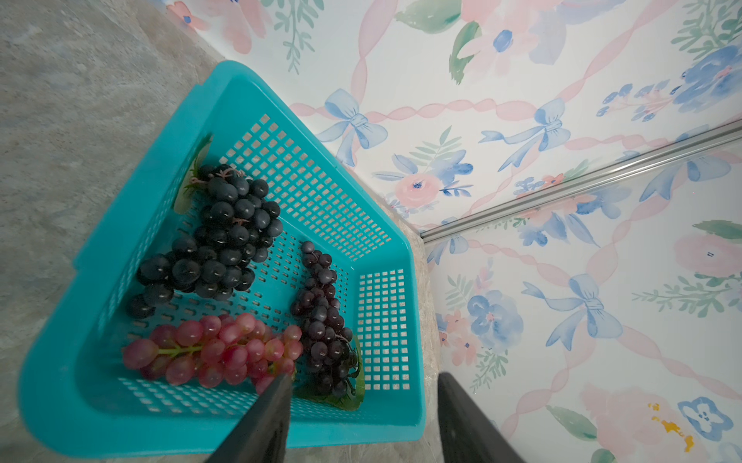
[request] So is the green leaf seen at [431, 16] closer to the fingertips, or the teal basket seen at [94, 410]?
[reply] The teal basket
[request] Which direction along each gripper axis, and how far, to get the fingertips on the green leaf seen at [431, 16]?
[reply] Right by 9.1 cm, up by 18.0 cm, forward by 38.3 cm
